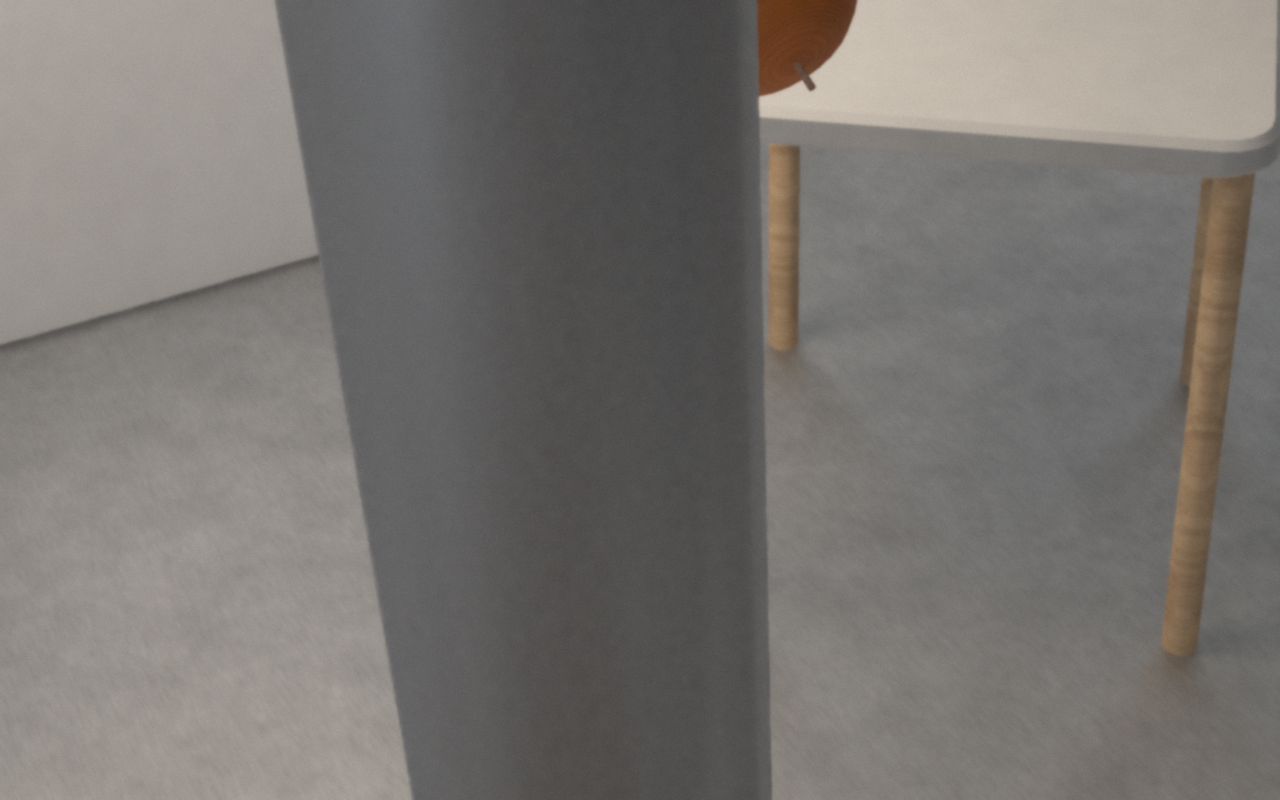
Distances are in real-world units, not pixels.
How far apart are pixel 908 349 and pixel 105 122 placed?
0.774m

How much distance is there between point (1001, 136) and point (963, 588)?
0.457 m

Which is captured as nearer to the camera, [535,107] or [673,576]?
[535,107]

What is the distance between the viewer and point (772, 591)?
2118mm

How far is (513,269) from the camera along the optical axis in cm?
36.8

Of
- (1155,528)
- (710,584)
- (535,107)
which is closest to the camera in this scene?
(535,107)

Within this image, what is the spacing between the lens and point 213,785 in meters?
1.944

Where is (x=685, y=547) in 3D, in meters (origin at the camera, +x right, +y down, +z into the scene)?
(0.007, 0.024, 0.417)

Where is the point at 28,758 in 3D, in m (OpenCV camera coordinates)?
(-0.468, 0.274, 1.974)

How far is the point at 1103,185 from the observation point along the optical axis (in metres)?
2.650

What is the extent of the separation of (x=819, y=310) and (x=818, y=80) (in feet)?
2.029

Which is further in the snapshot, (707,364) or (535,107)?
(707,364)

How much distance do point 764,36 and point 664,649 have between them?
0.379m

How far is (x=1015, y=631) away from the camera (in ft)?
6.782

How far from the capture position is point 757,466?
433 mm

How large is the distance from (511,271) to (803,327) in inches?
82.07

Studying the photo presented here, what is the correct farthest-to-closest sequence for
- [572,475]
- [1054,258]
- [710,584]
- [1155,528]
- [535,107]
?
[1054,258]
[1155,528]
[710,584]
[572,475]
[535,107]

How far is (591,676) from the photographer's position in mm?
428

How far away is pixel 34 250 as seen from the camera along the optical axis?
7.935ft

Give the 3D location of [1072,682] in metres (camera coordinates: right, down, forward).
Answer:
(0.337, 0.220, 2.014)

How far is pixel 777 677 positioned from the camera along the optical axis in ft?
6.656

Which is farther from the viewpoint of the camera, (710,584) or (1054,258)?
(1054,258)
